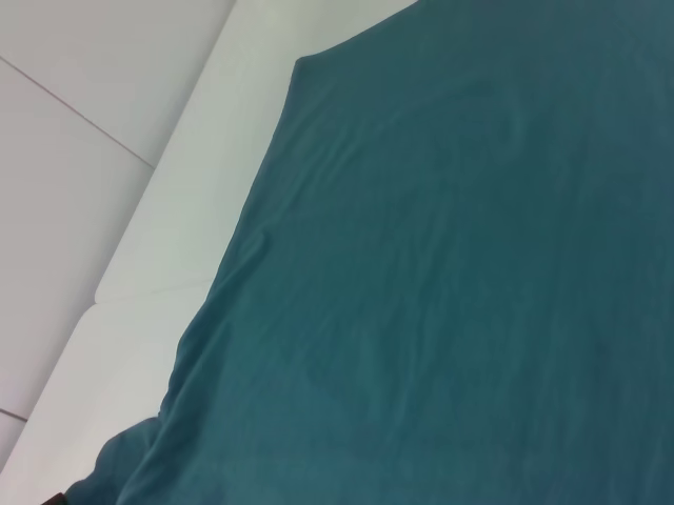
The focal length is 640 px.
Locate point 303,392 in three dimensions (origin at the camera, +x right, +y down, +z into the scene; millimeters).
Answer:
(-28, 98, 453)

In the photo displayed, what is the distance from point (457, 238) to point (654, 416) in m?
0.178

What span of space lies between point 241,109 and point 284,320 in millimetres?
401

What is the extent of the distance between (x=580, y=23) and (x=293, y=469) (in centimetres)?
37.2

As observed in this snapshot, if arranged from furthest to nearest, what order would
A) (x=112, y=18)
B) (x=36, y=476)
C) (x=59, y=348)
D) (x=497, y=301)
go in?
(x=112, y=18) > (x=59, y=348) > (x=36, y=476) > (x=497, y=301)

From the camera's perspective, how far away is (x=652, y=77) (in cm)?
39.2

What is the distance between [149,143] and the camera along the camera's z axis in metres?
0.938

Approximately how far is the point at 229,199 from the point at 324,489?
39.4 centimetres

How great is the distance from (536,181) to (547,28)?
15.0 cm

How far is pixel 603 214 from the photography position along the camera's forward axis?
362 mm

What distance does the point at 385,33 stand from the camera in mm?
666

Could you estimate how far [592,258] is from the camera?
1.156 feet

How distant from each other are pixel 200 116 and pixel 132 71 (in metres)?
0.123

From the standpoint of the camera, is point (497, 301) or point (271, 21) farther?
point (271, 21)

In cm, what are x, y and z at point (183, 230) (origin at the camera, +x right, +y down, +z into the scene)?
(-18.7, -2.8, 74.7)

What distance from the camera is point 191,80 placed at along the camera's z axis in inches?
39.66

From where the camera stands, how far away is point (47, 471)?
654 mm

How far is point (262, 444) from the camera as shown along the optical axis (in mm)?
452

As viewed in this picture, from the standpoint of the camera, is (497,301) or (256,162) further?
(256,162)

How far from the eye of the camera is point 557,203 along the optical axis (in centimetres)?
38.9

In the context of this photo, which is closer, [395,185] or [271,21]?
[395,185]

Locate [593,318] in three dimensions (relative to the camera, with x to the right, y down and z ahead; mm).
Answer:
(129, 33, 332)

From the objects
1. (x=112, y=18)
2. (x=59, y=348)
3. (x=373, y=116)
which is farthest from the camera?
(x=112, y=18)
